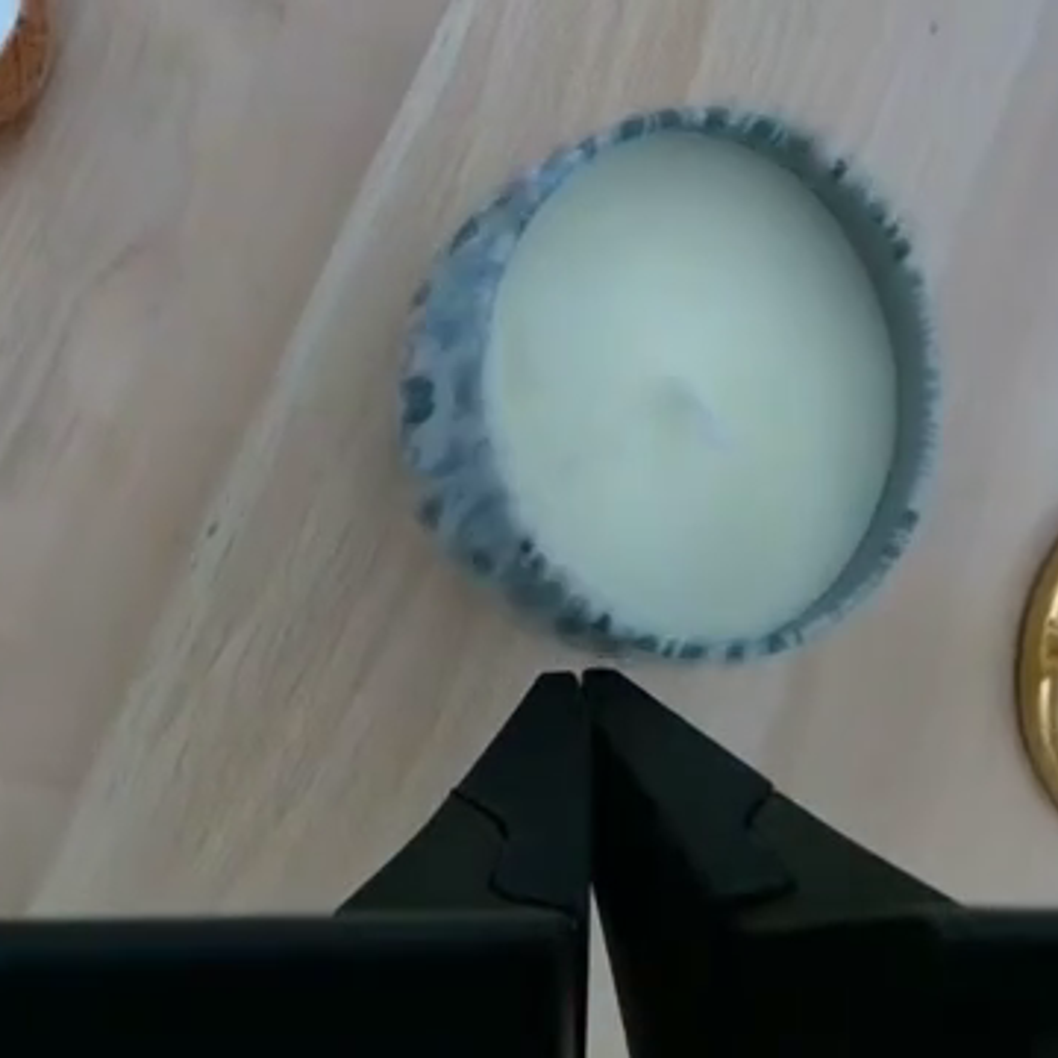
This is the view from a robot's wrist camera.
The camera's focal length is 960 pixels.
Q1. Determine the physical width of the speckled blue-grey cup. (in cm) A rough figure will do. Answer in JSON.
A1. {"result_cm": 6}

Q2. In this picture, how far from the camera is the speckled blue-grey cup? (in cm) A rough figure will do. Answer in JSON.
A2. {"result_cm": 10}

